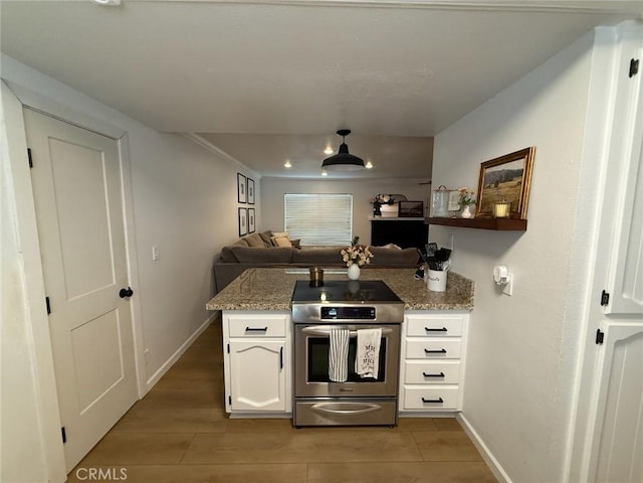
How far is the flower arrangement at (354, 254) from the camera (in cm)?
230.9
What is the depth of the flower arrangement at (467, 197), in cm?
172.2
